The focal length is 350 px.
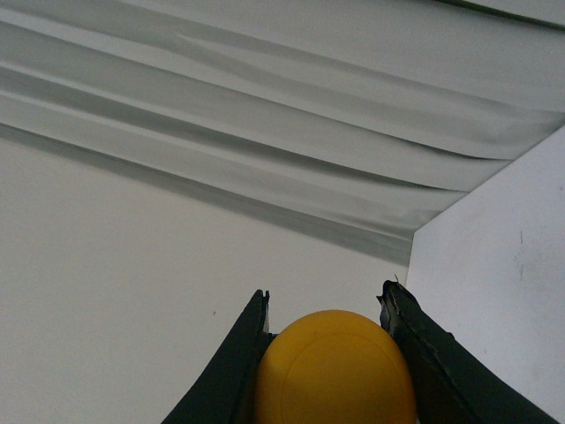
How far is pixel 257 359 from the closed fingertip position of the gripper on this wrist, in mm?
30

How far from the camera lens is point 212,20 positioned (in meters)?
0.389

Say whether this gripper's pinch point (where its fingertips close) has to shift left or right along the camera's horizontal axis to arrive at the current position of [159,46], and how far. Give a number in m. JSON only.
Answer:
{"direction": "left", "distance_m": 0.176}

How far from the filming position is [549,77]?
0.368 m

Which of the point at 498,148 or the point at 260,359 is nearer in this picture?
the point at 260,359

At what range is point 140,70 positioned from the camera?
0.531 metres

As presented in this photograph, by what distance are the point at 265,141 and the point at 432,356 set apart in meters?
0.569

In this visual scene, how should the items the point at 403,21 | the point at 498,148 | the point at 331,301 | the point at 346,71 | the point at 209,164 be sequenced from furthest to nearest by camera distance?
the point at 331,301, the point at 209,164, the point at 498,148, the point at 346,71, the point at 403,21

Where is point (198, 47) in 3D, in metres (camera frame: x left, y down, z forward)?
(0.111, -0.221, 0.458)

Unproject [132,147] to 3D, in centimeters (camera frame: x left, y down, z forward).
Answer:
(33.8, -15.4, 78.7)

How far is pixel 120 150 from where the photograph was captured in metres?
0.822

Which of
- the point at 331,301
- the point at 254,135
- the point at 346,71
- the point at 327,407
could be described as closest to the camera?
the point at 327,407

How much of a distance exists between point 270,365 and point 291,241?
2.570 feet

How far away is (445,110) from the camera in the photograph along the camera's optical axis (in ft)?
1.456

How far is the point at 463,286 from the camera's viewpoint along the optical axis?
1.942 feet

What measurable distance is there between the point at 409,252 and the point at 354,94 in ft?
1.711

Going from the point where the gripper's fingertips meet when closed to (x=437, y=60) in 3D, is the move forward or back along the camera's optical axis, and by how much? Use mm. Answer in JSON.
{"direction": "forward", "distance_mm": 263}

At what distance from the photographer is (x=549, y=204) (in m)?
0.444

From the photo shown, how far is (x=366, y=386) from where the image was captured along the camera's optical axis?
7.4 centimetres

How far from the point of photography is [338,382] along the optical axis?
7.4 centimetres

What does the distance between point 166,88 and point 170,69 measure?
5.3 cm

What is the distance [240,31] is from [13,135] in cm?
85.5

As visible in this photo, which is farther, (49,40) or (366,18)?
(49,40)

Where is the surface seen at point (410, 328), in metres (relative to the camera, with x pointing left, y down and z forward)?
(-0.030, 0.026, 0.081)

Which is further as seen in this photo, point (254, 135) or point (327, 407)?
point (254, 135)

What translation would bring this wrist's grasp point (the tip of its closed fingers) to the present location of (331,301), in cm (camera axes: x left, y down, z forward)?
(-10.6, 17.8, 72.6)

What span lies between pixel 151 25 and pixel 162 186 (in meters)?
0.491
